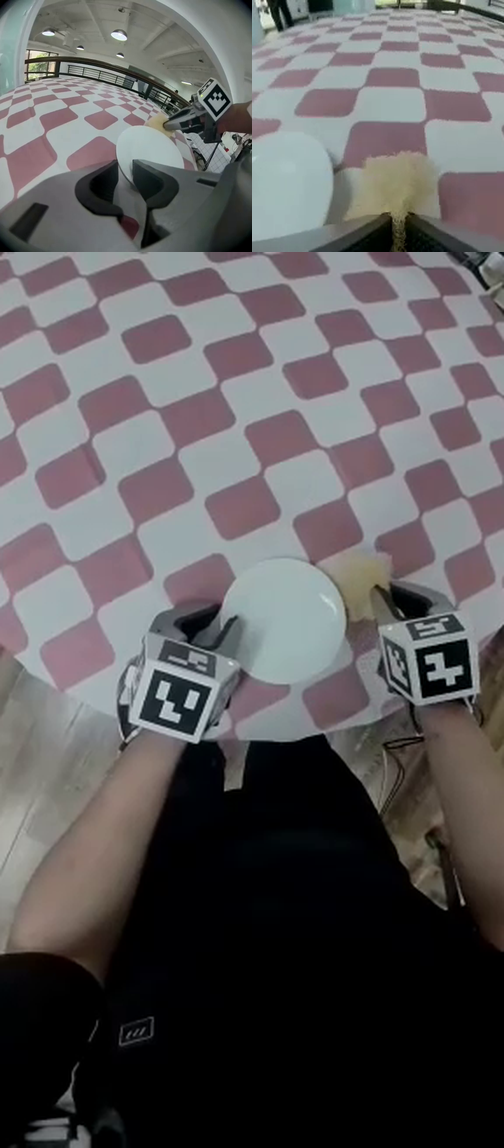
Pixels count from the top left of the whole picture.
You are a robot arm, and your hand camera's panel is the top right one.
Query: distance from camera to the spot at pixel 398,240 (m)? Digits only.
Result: 0.104
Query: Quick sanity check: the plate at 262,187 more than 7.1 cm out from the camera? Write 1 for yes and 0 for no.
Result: 1
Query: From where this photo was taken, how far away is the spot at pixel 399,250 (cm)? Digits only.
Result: 10.3
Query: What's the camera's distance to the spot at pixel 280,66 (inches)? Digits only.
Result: 13.8
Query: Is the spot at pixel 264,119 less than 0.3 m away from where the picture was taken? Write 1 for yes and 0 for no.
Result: 1
